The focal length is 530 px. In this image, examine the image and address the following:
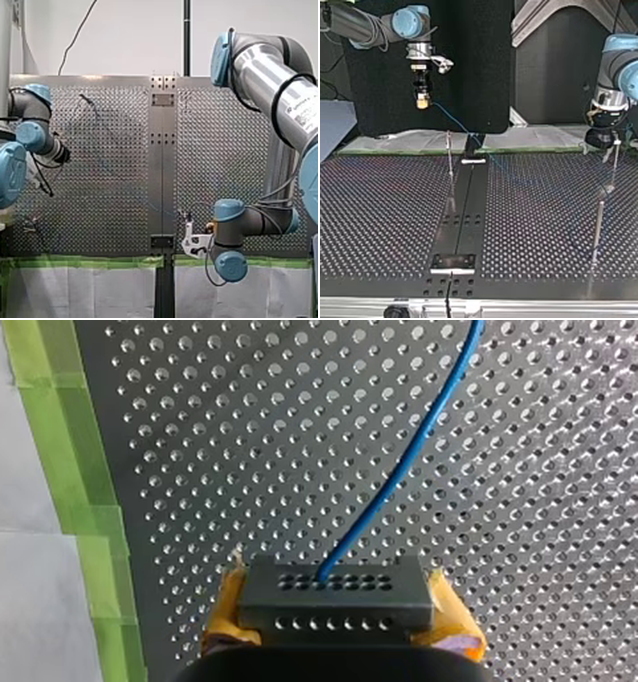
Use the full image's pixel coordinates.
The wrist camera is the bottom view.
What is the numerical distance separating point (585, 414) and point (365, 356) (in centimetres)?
16.7

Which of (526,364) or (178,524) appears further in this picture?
(178,524)

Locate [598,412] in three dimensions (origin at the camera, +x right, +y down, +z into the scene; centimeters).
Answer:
(20.1, -6.4, 38.6)

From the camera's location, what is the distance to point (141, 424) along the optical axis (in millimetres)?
398

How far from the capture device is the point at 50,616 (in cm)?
47.6

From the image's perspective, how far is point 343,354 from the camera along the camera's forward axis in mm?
377

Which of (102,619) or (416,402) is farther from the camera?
(102,619)

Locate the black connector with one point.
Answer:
(334, 582)

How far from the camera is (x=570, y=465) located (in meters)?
0.40

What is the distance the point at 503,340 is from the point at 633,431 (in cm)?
12.3

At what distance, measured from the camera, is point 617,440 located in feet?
1.30

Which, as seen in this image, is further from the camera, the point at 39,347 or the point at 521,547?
the point at 521,547

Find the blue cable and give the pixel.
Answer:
(411, 445)

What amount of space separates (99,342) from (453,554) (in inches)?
12.20

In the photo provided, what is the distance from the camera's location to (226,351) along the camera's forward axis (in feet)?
1.23

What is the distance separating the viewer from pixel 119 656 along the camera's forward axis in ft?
1.60

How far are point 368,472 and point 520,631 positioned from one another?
0.20 m

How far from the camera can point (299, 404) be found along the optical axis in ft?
1.27

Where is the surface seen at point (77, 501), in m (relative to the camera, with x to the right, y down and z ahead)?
(-0.189, 0.000, 0.424)
